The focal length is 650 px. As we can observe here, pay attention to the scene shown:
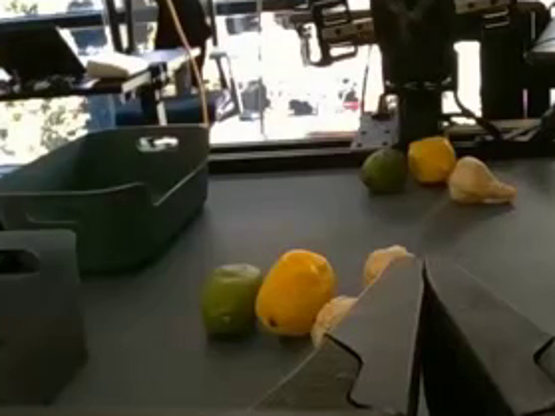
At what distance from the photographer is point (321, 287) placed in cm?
42.3

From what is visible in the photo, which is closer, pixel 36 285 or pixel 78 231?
pixel 36 285

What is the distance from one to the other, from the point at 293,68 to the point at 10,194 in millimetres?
2670

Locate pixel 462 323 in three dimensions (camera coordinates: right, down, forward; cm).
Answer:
(2.6, 1.6, 8.8)

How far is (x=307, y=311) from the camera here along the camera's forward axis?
421 millimetres

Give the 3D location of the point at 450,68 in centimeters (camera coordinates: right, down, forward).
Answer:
(18.9, -15.1, 67.7)

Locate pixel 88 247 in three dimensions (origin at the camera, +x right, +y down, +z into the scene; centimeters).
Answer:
(-14.9, 3.1, 54.5)

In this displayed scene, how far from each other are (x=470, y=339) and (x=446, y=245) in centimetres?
45.6

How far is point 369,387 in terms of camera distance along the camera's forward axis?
0.236ft

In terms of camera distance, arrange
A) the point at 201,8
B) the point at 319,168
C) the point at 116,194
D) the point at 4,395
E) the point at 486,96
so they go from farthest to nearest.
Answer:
1. the point at 201,8
2. the point at 486,96
3. the point at 319,168
4. the point at 116,194
5. the point at 4,395

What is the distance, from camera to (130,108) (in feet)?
8.330

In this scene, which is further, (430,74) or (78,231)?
(430,74)

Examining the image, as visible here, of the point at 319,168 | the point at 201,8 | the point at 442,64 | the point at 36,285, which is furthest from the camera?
the point at 201,8

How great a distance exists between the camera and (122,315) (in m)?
0.497

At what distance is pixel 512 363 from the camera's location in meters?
0.076

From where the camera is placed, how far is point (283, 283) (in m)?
0.424

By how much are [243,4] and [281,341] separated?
9.681 ft

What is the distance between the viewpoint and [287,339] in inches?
17.11

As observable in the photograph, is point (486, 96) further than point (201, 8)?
No

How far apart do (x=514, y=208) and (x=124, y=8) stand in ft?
9.814

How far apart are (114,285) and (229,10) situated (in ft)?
9.334

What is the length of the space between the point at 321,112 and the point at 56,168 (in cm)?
258.5

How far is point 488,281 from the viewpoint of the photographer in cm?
46.6
